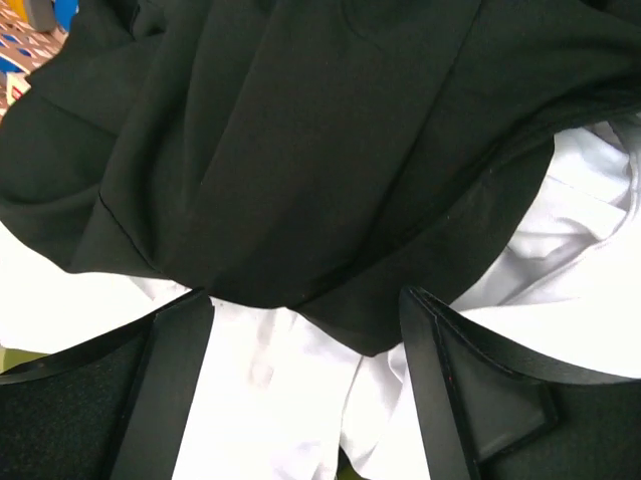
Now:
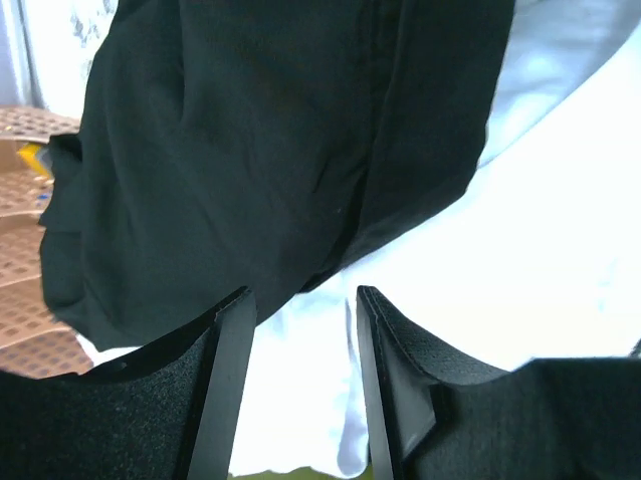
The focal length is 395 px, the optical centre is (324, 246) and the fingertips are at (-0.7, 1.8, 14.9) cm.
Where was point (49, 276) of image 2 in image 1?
[7, 152]
